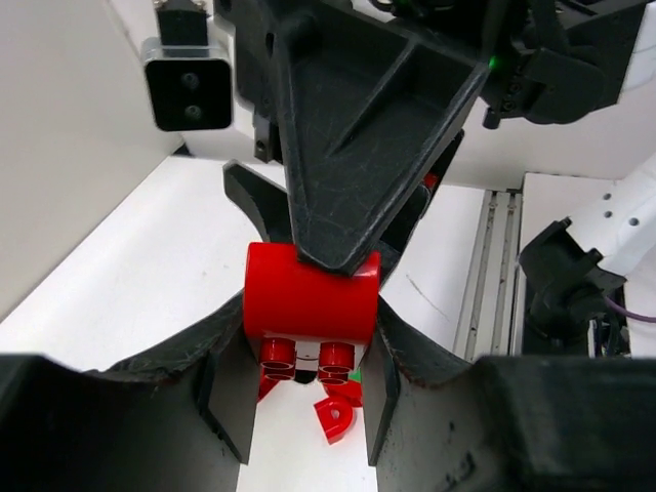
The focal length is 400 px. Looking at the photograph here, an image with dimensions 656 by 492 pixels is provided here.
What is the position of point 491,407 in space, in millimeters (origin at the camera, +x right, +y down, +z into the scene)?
(15, 14, 36)

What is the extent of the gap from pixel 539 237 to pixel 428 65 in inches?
13.86

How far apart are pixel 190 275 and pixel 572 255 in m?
0.54

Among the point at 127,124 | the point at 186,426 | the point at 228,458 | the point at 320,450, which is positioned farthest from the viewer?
the point at 127,124

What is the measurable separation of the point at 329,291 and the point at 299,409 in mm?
422

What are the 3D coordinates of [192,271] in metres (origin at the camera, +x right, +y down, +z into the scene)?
(-0.223, 0.035, 0.660)

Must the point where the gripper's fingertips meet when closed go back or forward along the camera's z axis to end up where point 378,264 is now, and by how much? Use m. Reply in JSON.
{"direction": "back", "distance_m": 0.048}

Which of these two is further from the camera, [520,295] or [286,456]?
[520,295]

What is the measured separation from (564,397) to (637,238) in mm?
410

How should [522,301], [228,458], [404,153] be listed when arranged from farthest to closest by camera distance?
[522,301], [404,153], [228,458]

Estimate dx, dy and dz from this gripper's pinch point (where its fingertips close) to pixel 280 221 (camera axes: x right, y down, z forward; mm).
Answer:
(-15, -29, 30)

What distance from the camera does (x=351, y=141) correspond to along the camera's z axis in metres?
0.11

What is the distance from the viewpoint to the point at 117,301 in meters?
0.64

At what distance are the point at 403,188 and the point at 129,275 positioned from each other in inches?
26.59

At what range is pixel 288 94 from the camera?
0.12 metres

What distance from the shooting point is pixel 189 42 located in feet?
0.62

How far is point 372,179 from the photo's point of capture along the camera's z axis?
108 mm

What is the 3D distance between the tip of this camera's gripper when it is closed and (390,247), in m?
0.04

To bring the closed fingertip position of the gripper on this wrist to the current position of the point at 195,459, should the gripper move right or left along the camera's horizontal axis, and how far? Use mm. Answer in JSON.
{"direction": "left", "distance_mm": 18}

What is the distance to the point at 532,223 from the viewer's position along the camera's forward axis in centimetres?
60.3

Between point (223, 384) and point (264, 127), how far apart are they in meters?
0.13

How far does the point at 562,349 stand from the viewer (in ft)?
1.53

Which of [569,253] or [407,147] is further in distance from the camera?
[569,253]

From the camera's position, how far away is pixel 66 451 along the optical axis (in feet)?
0.14

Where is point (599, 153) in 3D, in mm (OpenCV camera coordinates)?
(420, -150, 617)

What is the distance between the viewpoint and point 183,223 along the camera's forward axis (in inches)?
29.41

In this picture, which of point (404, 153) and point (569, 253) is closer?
point (404, 153)
